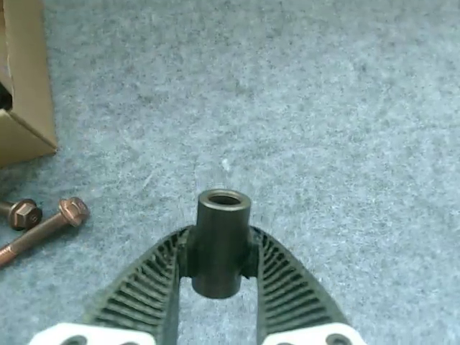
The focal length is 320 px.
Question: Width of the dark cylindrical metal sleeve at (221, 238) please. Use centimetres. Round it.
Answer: 2

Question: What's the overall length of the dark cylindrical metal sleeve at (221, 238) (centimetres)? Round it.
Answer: 4

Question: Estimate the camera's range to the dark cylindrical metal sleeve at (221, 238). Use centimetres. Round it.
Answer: 10

